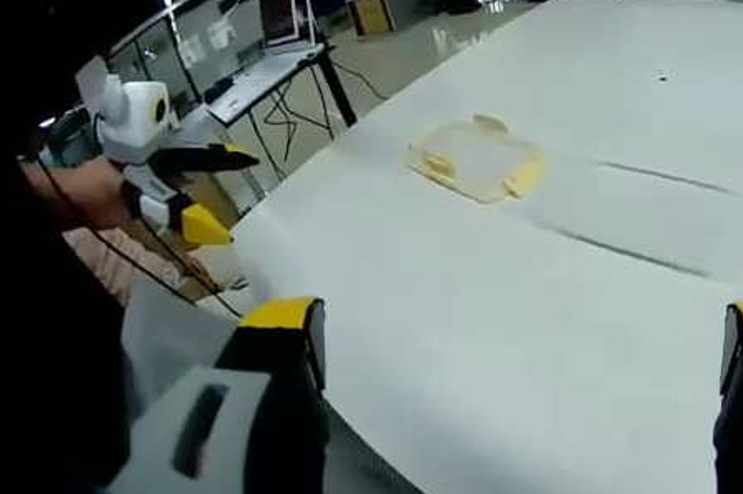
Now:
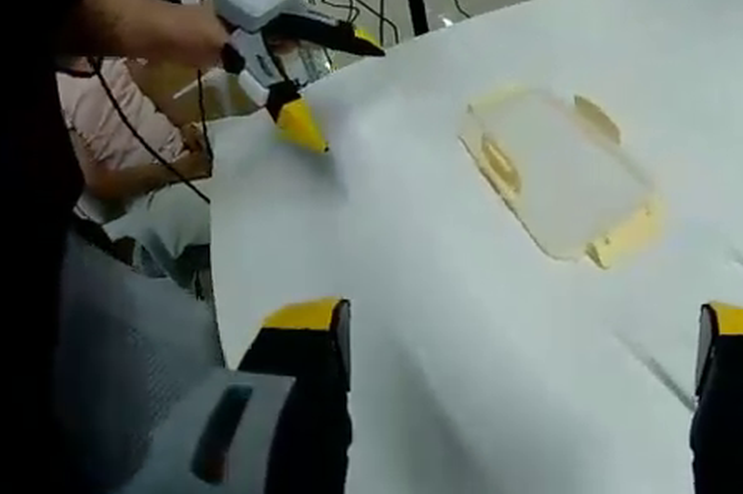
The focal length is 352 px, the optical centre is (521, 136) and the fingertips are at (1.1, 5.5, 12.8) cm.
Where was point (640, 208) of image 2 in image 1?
[530, 158]
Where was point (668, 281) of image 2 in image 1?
[563, 189]
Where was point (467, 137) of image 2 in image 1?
[412, 162]
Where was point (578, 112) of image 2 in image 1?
[478, 125]
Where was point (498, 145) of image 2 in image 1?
[435, 155]
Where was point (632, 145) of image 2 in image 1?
[516, 132]
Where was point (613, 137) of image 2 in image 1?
[503, 130]
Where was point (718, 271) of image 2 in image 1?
[592, 174]
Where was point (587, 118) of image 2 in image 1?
[484, 127]
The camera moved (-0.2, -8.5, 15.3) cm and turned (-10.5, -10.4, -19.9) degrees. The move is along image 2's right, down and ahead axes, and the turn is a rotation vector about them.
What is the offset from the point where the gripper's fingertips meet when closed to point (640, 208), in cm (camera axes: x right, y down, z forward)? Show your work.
Same point in image 1: (530, 158)
Lens distortion: small
With the camera's turn undone = (530, 158) rotated by (10.5, 10.4, 19.9) degrees = (597, 107)
Disparity in y = 107 − 208 = -101 px
Pixels from centre = 107 − 136 = -29 px
Depth = (focal length × move down − pixels from centre × move ahead) ÷ disparity = (352 × (-8.5) − (-29) × 15.3) ÷ (-101) = (-2992 − (-443.7)) ÷ (-101) = -2548.3 ÷ (-101) = 25.2 cm
Right of the camera ≈ 9.1 cm
Down from the camera ≈ 5.5 cm
From the fingertips = (right, down, depth) − fingertips = (9.1, 5.5, 25.2) − (1.1, 5.5, 12.8) = (8.0, 0.0, 12.4) cm
Between the fingers? no
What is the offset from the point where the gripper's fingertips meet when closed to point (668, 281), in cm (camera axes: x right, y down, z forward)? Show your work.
Same point in image 1: (563, 189)
Lens distortion: too large to triangulate
Depth ≈ 20.6 cm
Right of the camera ≈ 9.9 cm
Down from the camera ≈ 9.8 cm
From the fingertips = (right, down, depth) − fingertips = (9.9, 9.8, 20.6) − (1.1, 5.5, 12.8) = (8.8, 4.3, 7.8) cm
Between the fingers? no
